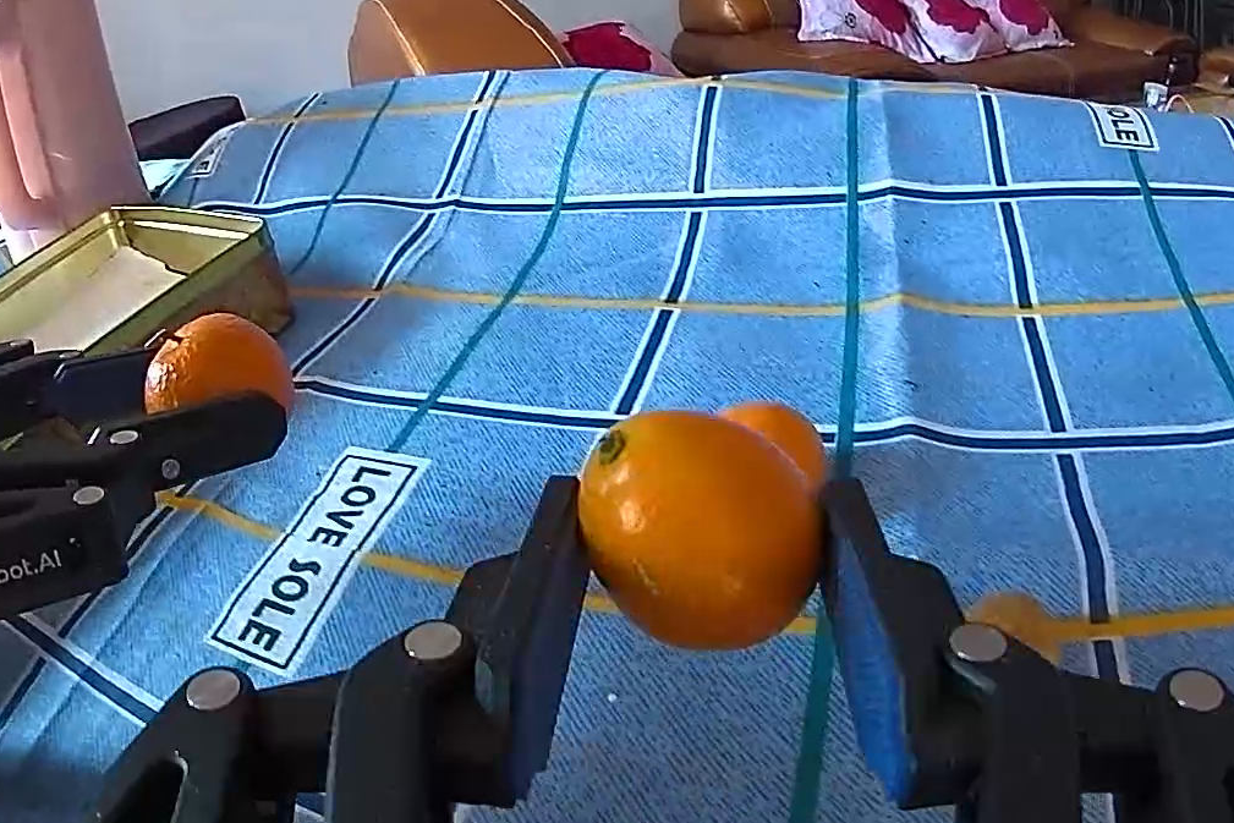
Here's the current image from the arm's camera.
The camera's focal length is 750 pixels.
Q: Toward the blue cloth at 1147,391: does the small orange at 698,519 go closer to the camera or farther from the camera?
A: farther
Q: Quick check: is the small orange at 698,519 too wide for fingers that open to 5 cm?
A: no
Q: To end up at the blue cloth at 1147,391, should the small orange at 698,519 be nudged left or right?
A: right
